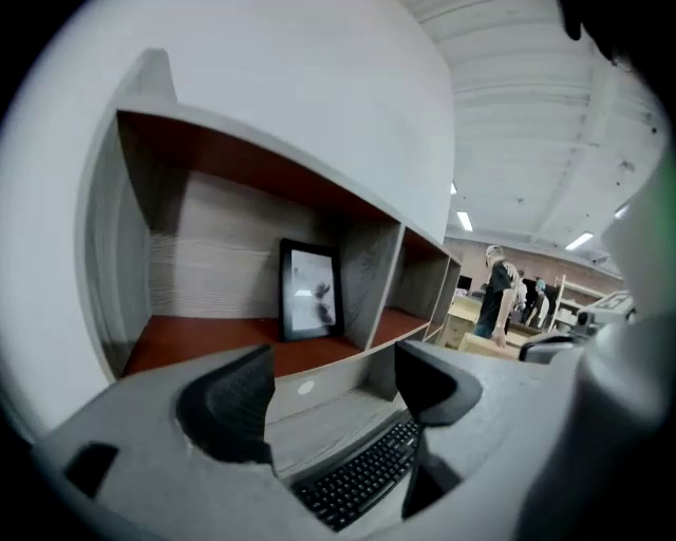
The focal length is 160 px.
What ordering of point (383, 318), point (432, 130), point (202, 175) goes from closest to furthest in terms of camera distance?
point (202, 175), point (383, 318), point (432, 130)

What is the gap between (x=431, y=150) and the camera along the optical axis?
19.11 inches

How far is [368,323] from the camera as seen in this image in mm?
237

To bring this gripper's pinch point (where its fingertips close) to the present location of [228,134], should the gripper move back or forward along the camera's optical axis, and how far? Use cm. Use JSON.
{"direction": "back", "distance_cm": 3.5}

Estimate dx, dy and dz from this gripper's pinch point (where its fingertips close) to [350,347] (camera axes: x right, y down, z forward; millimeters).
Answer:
(11, 75, 132)

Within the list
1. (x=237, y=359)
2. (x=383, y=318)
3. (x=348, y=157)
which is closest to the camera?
(x=237, y=359)

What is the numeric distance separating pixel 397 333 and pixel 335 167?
0.365 meters

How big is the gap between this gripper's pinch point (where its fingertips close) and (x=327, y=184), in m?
0.141

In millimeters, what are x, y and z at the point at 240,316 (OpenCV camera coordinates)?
(-161, 80, 232)

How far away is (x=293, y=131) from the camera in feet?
0.676

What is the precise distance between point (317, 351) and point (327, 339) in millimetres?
39

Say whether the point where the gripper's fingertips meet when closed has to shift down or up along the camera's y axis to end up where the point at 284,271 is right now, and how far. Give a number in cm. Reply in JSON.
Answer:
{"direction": "up", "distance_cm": 4.9}

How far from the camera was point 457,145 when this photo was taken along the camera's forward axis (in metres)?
1.493

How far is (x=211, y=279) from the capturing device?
0.640 feet

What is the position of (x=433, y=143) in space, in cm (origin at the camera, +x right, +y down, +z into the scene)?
(38.5, -50.5, 49.0)

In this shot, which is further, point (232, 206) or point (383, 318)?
point (383, 318)

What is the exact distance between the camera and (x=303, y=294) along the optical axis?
0.801 feet

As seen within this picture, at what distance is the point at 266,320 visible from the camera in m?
0.252

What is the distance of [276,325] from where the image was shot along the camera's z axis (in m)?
0.245

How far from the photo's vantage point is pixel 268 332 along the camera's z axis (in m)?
0.224

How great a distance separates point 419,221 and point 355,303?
1.408 feet

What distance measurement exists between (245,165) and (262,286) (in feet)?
0.592

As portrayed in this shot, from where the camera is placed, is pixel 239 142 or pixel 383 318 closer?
pixel 239 142

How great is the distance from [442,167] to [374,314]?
2.442 ft

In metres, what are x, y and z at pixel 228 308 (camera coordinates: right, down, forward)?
(-0.172, 0.063, 0.218)

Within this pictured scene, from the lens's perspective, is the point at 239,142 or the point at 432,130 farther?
the point at 432,130

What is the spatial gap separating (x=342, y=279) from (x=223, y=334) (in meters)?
0.211
